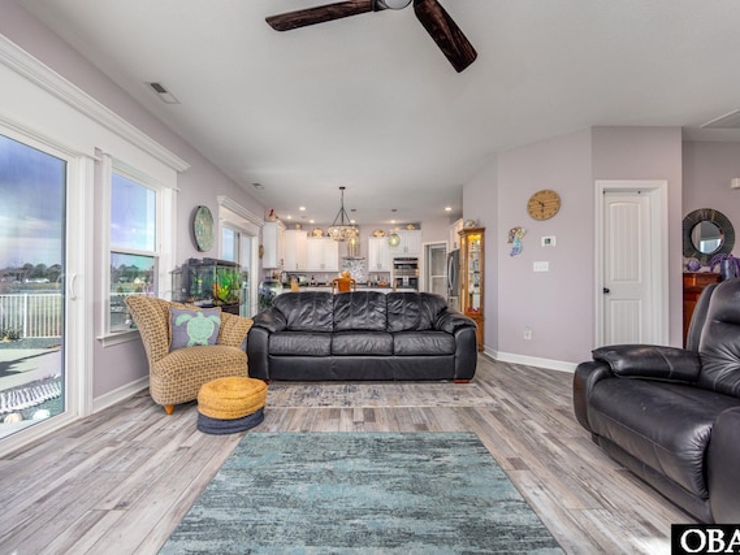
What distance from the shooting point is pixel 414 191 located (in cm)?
590

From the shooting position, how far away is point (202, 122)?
10.7ft

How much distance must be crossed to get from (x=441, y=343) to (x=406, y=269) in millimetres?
5254

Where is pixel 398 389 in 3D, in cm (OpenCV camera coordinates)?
(26, 106, 302)

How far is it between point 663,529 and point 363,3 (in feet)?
8.84

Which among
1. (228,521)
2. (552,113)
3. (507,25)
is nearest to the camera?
(228,521)

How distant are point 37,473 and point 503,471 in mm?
2441

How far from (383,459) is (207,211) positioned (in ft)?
12.2

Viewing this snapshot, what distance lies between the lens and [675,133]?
11.7 feet

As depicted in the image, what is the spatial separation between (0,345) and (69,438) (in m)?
0.70

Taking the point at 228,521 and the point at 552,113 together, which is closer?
the point at 228,521

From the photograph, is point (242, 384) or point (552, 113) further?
point (552, 113)

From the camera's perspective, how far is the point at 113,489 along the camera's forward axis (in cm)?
149

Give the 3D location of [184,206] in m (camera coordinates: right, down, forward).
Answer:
(-2.21, -0.84, 3.68)

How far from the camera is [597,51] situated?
2.32m

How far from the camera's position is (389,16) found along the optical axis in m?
1.96

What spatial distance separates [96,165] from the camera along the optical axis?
2.41 metres

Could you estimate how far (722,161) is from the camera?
400cm

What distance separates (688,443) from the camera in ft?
4.23

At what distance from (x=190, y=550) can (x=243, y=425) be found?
963 millimetres

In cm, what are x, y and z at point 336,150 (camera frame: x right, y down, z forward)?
(-44, -160, 397)

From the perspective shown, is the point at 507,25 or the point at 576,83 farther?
the point at 576,83

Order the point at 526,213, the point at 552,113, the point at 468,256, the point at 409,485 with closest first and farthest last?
1. the point at 409,485
2. the point at 552,113
3. the point at 526,213
4. the point at 468,256
